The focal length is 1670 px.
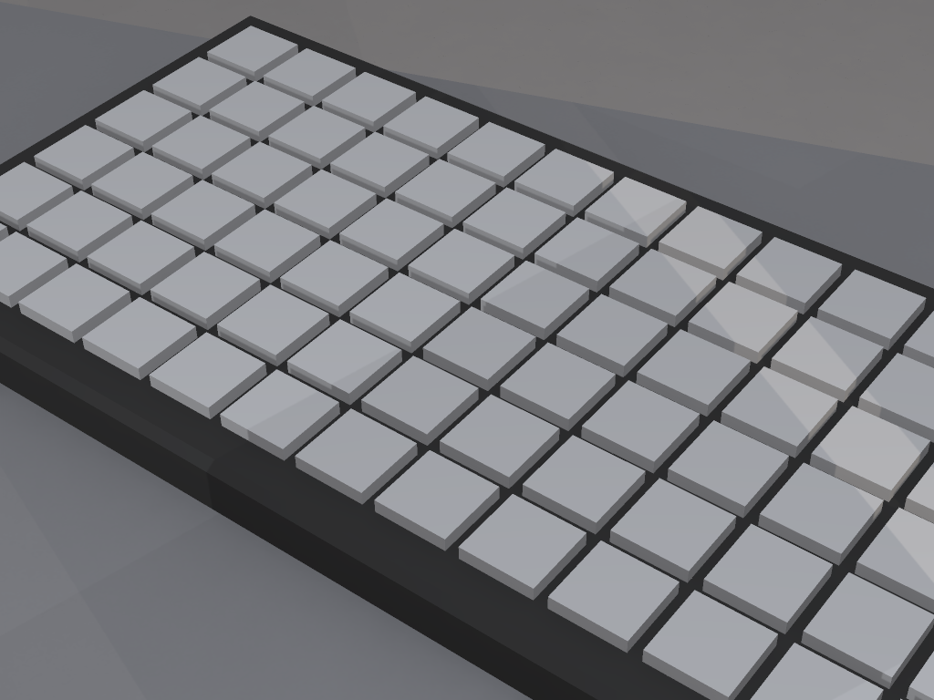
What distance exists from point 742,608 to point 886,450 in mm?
47

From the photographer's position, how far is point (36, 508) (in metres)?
0.322

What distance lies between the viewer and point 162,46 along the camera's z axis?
0.454 m

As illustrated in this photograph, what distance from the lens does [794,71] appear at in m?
2.103

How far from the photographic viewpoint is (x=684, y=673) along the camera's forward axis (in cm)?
26.9

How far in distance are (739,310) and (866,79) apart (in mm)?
1834

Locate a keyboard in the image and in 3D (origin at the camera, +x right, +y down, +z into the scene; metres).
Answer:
(487, 377), at (0.004, 0.005, 0.324)

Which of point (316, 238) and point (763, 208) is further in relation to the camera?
point (763, 208)

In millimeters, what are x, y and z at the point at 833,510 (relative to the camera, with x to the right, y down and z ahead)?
(65, 28, 296)

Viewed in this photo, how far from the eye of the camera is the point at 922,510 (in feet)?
0.975

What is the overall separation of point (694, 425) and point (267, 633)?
0.290ft

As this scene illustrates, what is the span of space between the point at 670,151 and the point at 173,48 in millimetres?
140

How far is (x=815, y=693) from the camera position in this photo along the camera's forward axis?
26.6 cm

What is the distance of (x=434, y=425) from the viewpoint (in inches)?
12.36

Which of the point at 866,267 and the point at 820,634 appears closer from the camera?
the point at 820,634

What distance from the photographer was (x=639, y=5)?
2234 mm

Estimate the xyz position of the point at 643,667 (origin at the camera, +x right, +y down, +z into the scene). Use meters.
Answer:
(0.029, 0.052, 0.274)

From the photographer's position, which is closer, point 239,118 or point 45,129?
point 239,118
